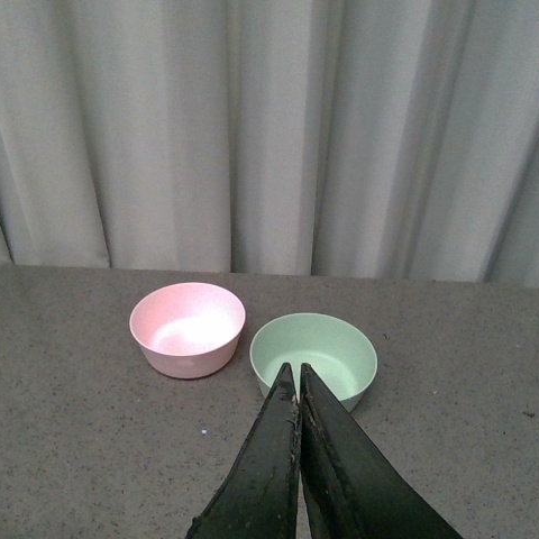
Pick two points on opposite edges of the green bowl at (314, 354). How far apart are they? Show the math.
True size ≈ 12.1 cm
Edges: (249, 347), (376, 370)
Apparent size = √((376 - 249)² + (370 - 347)²) = 129 px
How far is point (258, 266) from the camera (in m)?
0.654
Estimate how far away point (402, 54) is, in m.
0.485
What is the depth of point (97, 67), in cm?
50.8
